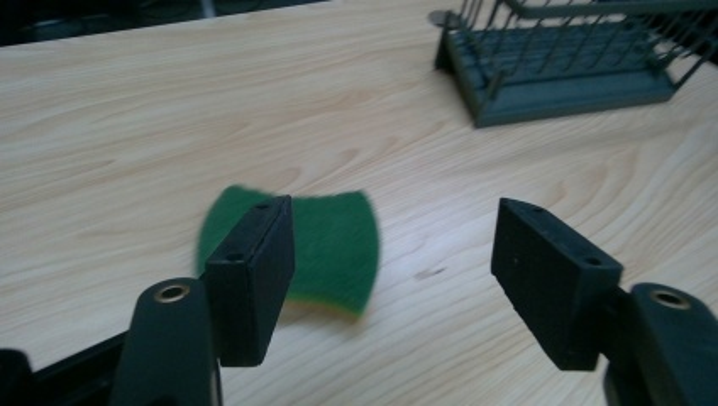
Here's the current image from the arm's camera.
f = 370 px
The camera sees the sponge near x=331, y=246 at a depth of twenty centimetres.
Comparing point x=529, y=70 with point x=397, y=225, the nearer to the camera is point x=397, y=225.
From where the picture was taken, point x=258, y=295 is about seven centimetres away.
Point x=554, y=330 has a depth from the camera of eight centimetres.
